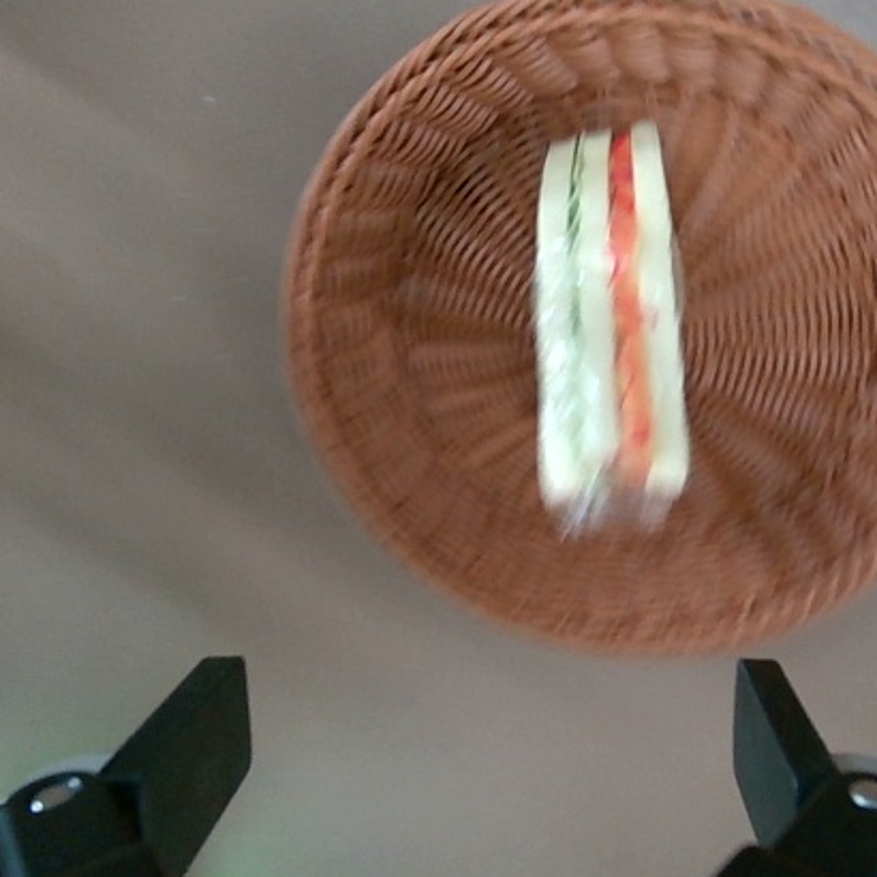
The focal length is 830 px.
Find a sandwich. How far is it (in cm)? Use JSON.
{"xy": [610, 326], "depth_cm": 28.9}
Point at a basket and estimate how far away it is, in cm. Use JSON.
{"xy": [833, 159], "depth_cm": 33.3}
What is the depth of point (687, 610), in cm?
39.8
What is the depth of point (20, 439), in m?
0.461
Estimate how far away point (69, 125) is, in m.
0.389
